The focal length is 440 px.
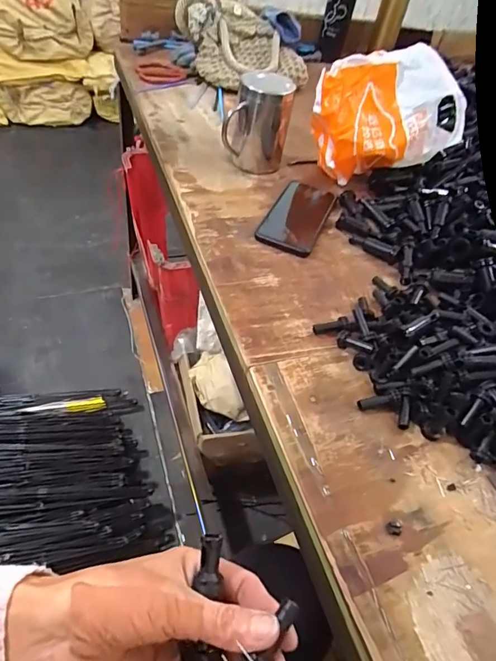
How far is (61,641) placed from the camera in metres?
0.23

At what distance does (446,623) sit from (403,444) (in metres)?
0.14

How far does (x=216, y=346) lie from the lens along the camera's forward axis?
83.2 cm

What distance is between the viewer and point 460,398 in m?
0.40

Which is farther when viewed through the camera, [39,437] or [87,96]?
[87,96]

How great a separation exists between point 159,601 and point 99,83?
212.8 centimetres

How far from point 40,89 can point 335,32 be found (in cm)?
145.4

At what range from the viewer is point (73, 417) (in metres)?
1.09

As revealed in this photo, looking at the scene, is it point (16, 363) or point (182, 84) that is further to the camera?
point (16, 363)

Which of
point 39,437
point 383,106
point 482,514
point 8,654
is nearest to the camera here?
point 8,654

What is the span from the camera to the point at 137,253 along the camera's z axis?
50.78 inches

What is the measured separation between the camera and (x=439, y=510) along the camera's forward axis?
0.36 meters

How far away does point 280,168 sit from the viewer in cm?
67.8

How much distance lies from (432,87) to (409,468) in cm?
48.9

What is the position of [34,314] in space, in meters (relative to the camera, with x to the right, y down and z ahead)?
(-0.648, -0.048, 1.343)

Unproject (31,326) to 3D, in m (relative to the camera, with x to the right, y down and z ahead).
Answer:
(-0.644, -0.012, 1.317)

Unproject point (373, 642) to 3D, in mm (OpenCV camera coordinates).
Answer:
(83, 206, 293)

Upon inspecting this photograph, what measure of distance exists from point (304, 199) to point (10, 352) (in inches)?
37.77

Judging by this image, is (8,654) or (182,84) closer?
(8,654)

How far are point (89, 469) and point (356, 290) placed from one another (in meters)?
0.74

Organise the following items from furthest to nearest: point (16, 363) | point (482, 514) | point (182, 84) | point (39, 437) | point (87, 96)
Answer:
point (87, 96) → point (16, 363) → point (39, 437) → point (182, 84) → point (482, 514)

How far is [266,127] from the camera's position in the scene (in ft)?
2.13

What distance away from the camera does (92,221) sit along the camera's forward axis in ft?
5.22
